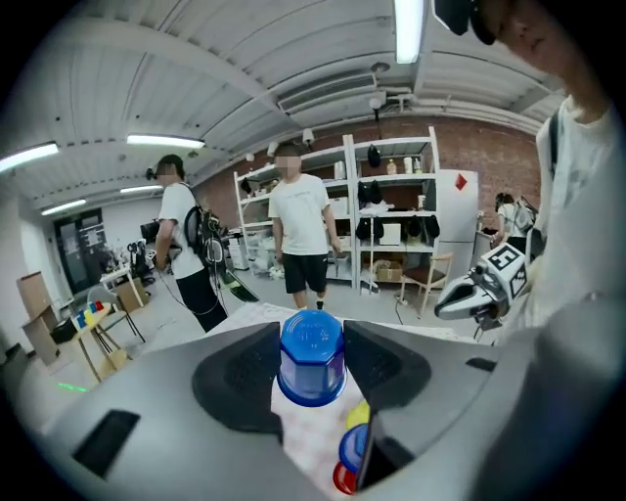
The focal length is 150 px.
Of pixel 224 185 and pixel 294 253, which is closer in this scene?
pixel 294 253

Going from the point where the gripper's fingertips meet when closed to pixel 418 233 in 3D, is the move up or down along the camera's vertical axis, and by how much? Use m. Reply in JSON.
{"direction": "up", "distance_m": 0.259}

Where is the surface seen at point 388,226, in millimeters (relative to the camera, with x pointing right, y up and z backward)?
(936, 291, -1648)

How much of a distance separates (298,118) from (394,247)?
2.360 metres

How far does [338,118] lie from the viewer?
1889mm

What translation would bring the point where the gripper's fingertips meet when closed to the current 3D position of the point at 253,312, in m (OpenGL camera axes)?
(-0.227, -0.186, -0.415)

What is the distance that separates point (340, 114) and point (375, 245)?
2.049 m

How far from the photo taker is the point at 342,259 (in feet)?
6.524

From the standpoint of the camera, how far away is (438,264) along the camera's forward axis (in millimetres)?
1440

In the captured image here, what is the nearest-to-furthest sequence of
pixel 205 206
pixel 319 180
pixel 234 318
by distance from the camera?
1. pixel 234 318
2. pixel 319 180
3. pixel 205 206

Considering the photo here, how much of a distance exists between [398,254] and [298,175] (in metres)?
1.771

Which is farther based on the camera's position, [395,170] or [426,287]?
[395,170]

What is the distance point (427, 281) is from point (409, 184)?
58.89 inches

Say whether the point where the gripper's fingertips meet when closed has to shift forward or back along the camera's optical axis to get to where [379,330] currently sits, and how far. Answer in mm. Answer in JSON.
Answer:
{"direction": "back", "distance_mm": 37}

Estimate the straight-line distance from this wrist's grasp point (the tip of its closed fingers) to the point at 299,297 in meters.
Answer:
1.338

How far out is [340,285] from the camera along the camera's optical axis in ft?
7.046

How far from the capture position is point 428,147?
1329 mm

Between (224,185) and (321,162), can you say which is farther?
(224,185)

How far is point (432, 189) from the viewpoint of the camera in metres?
1.407

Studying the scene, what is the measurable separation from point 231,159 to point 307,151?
92.12 inches

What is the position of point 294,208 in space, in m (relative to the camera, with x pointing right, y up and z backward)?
(-0.123, 0.322, -1.111)

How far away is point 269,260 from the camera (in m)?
2.589

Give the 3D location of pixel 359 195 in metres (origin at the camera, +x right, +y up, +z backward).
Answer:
(0.573, 0.656, -1.641)

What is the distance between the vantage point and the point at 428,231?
4.741 feet

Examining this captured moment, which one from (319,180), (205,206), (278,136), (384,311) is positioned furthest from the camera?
(205,206)

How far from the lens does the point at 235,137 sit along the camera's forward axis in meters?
2.477

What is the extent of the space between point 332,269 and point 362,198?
105.8 centimetres
